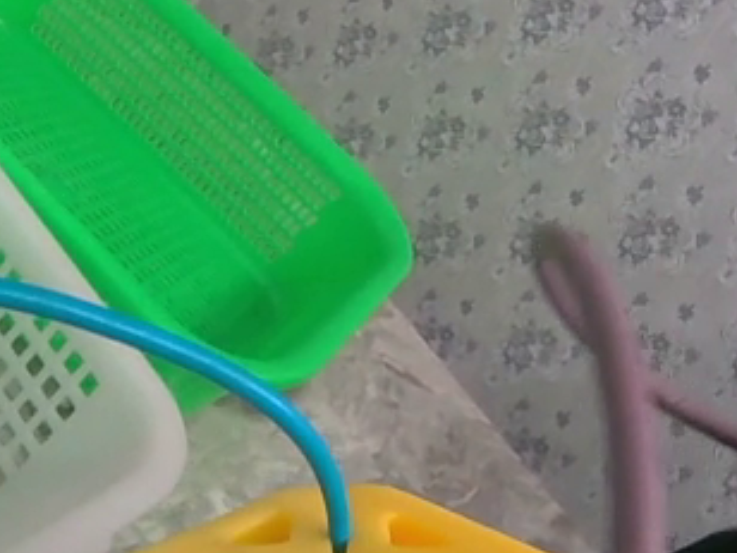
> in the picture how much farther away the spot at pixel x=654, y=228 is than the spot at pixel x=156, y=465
38.1 cm
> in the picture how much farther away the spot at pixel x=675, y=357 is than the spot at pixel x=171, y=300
15.4 cm
